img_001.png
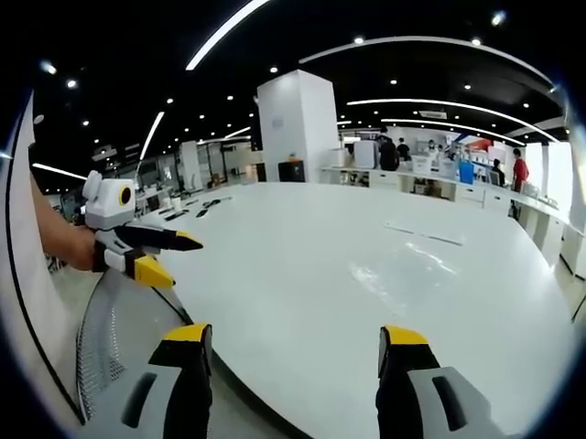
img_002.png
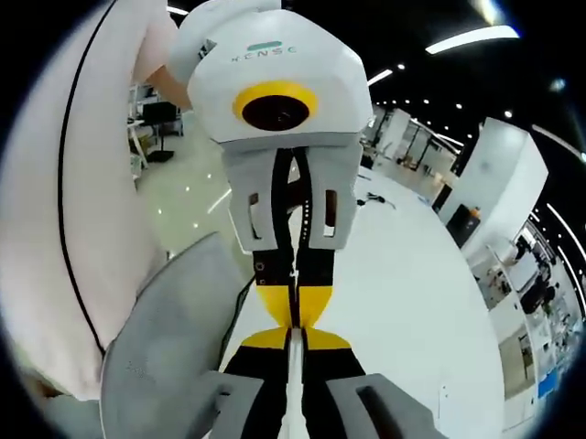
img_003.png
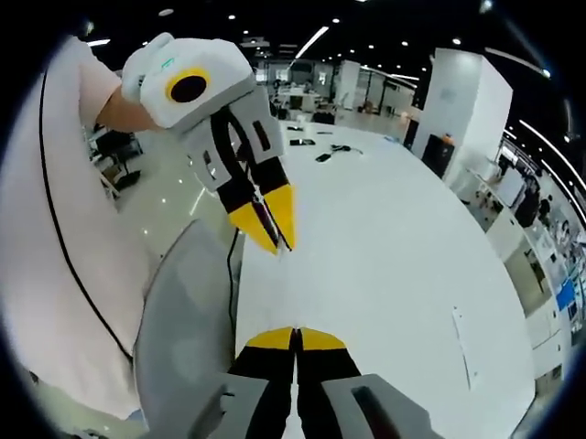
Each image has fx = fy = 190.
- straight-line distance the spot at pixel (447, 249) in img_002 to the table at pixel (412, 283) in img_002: 60.6 centimetres
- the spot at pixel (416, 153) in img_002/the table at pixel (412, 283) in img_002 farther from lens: the spot at pixel (416, 153) in img_002
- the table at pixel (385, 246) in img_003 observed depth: 54.5 centimetres
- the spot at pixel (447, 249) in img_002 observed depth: 91.1 centimetres
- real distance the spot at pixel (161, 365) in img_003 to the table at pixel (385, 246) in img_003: 61.5 centimetres
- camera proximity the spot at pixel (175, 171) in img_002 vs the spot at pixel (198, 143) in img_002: the spot at pixel (175, 171) in img_002
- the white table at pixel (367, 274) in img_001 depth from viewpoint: 37.2 centimetres
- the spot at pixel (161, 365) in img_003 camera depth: 18.8 centimetres
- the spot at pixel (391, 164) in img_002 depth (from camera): 560.7 centimetres
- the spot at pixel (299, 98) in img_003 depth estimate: 438.8 centimetres
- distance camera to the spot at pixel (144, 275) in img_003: 24.9 centimetres
